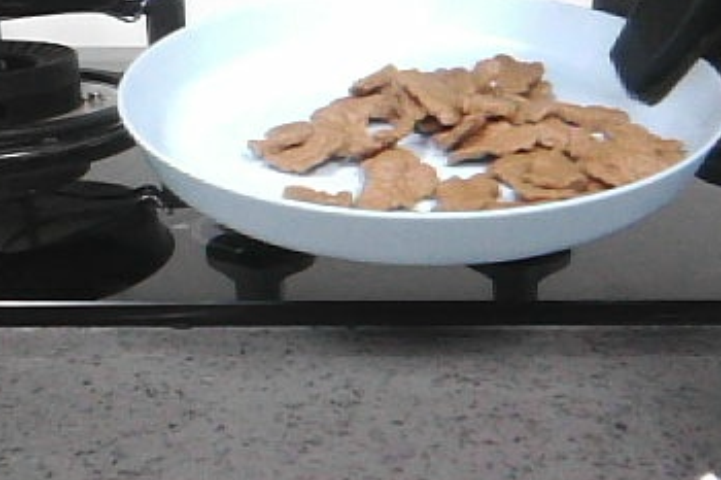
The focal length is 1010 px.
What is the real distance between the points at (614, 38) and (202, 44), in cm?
14.6
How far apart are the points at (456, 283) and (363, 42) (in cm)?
48.2
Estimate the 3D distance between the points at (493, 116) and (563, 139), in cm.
2.2
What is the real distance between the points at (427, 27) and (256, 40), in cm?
6.8
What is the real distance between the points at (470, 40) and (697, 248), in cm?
51.1
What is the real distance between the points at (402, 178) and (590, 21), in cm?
13.2
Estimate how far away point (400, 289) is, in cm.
86.6
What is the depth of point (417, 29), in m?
0.392
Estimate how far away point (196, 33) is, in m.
0.355
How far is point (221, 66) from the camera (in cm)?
36.1
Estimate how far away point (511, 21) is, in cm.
38.3
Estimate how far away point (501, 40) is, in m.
0.384
